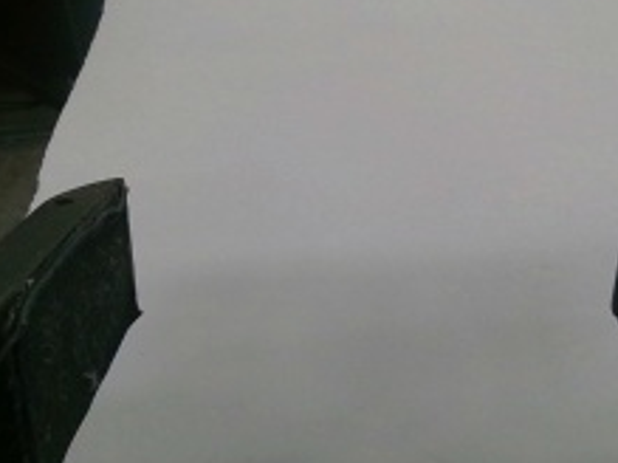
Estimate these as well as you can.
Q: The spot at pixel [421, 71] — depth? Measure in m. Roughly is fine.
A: 0.23 m
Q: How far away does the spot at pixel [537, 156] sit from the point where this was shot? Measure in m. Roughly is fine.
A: 0.19 m
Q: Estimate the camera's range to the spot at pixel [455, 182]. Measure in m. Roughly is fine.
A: 0.19 m
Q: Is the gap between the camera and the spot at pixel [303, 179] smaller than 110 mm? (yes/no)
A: no
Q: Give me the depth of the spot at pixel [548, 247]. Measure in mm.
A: 167 mm
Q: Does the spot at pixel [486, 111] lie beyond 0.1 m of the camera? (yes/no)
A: yes
